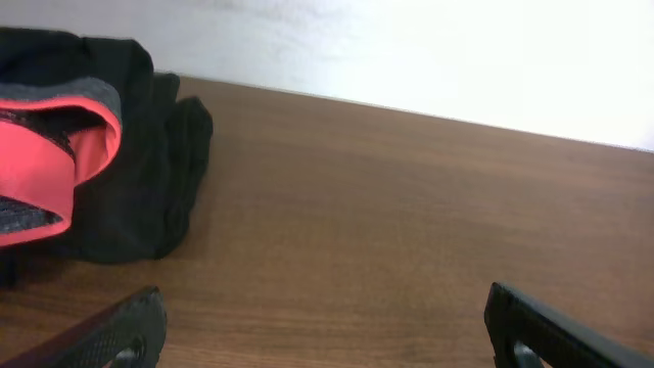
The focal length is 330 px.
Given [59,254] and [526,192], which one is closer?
[59,254]

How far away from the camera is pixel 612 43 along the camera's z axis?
49.8cm

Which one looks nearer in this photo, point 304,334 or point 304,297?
point 304,334

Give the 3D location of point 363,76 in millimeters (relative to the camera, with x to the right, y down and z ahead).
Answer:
(58, -179, 547)

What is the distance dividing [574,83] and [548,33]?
0.108m

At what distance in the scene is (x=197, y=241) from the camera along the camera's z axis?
313mm

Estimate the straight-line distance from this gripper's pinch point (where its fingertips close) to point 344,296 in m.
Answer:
0.213

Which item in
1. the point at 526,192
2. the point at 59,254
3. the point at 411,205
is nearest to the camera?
the point at 59,254

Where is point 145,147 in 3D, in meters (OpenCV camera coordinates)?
(-0.157, -0.032, 0.284)

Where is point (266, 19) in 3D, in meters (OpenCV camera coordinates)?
(-0.093, -0.247, 0.495)

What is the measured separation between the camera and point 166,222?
28.0 cm

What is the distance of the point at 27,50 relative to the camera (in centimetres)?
28.7

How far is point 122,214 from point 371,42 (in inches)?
16.55

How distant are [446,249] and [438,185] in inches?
4.29

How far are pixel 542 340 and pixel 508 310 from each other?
0.041 feet

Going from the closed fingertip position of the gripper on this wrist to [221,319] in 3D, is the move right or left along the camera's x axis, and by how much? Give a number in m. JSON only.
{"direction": "left", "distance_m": 0.085}

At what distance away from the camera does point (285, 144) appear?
45.0 centimetres

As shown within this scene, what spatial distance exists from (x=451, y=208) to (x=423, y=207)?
0.120 feet

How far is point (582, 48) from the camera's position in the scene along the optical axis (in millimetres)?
504

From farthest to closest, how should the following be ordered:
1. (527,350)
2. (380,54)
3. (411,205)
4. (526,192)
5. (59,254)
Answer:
1. (380,54)
2. (526,192)
3. (411,205)
4. (59,254)
5. (527,350)

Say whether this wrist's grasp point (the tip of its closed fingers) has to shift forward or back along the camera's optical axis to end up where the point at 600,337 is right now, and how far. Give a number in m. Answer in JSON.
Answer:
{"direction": "back", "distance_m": 0.031}

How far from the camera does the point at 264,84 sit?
1.844ft

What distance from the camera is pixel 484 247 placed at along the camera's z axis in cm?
36.8

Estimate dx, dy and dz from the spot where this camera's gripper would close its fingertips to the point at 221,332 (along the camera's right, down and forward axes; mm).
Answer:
(-82, 81, 161)

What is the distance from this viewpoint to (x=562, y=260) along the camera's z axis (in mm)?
373

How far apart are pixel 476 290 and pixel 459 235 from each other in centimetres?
6.9

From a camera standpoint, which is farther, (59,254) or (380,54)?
(380,54)
